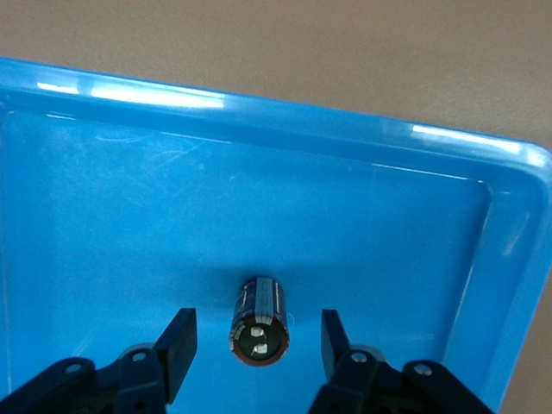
Q: How far back from the capacitor at [259, 321] is the spot at pixel [93, 211] along the optical axis? A rough figure will do.
A: 31 mm.
